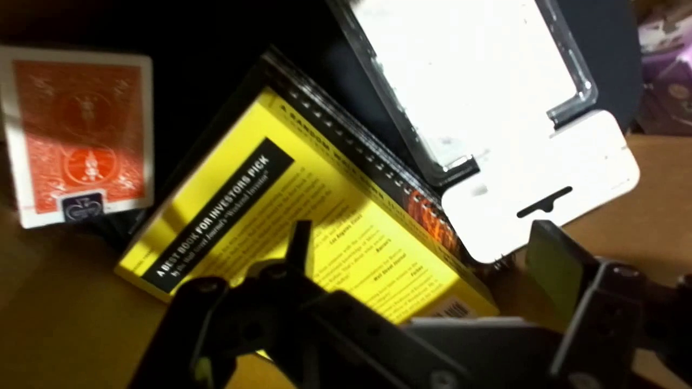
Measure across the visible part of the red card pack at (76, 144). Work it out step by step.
True span ≈ 9.1 cm
Opposite edges: (75, 50), (78, 220)
Span in pixels = √((78 − 75)² + (220 − 50)²) = 170 px
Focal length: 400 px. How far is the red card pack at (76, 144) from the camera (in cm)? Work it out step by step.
Depth = focal length × true span / span in pixels = 400 × 9.1 / 170 = 21.4 cm
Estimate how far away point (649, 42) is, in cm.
23.7
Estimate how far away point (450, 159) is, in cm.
24.3
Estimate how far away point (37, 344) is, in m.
0.183
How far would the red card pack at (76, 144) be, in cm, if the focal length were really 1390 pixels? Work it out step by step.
Depth = focal length × true span / span in pixels = 1390 × 9.1 / 170 = 74.4 cm
